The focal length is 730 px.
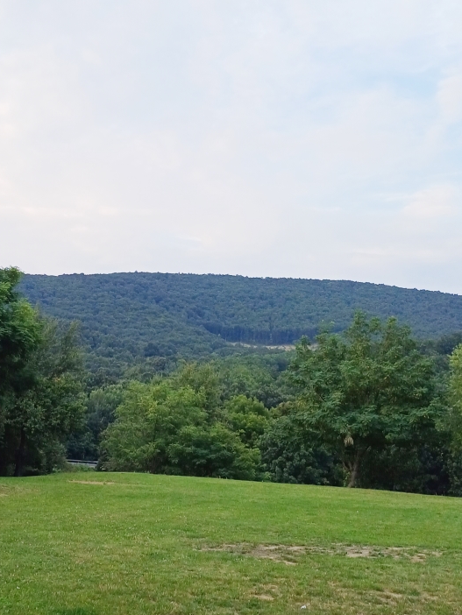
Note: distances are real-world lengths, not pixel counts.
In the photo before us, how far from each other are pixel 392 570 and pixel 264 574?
2061 mm

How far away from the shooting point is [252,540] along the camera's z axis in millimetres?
13408

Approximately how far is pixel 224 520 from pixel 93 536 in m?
4.00

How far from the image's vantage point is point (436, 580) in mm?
10533

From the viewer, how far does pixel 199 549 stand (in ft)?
39.8

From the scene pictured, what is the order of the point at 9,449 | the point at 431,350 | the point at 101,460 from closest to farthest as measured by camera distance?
the point at 9,449 → the point at 101,460 → the point at 431,350

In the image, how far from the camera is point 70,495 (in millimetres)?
21450

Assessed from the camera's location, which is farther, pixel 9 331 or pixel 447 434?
pixel 447 434

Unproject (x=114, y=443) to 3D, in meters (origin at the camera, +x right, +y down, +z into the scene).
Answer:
(-9.67, 11.31, 59.93)

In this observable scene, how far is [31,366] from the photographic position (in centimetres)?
3612

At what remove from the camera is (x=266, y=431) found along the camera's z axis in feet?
203

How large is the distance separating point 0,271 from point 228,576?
86.2 ft

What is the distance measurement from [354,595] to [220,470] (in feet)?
134

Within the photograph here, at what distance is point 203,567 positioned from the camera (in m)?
10.6

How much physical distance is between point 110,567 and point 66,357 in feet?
158

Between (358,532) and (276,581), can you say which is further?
(358,532)

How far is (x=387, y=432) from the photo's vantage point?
3917 centimetres

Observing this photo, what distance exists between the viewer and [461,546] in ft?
45.9

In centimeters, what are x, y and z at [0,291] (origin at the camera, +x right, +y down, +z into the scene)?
(-1011, -69, 3130)

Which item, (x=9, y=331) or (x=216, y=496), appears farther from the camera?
(x=9, y=331)

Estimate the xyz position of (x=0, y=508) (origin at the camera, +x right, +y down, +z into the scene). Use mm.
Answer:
(-5710, 5002, 17670)

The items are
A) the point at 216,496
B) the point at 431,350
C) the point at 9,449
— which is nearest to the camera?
the point at 216,496

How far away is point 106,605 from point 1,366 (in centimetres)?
2573
